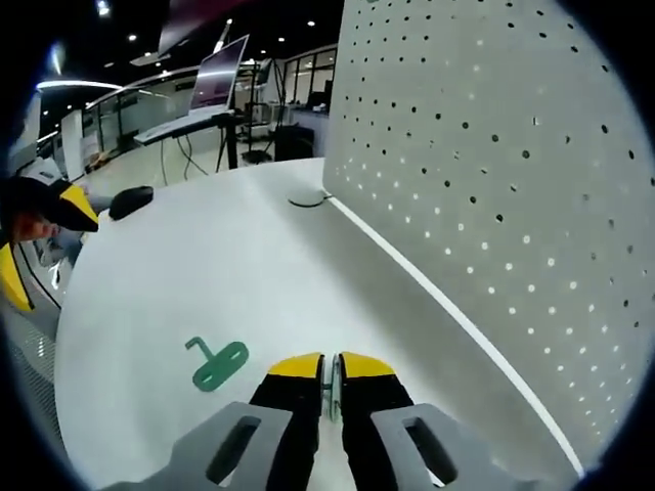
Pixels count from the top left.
Estimate the true distance between the point at [441, 244] and the point at [443, 107]. (Unit: centimetres)
Answer:
11.8cm
how far away is the point at [439, 325] from the camera in this shot
(Unit: centimetres)
Answer:
16.6cm
In this picture, how far from the camera is the point at [504, 197]? (Unit: centimetres)
Answer:
11.1cm
Guess how far the point at [441, 244] is from the lens. (Unit: centimetres)
Answer:
17.2cm
Okay, the point at [443, 107] versus the point at [330, 431]: which one's closer to the camera?
Answer:
the point at [330, 431]
Am I right that the point at [319, 115] is closer to the camera than the point at [288, 317], or not?
Answer:
no
Based on this photo, what's the distance between the point at [288, 317] and the point at [439, 325]? (Unit: centimetres)
Answer:
12.9cm
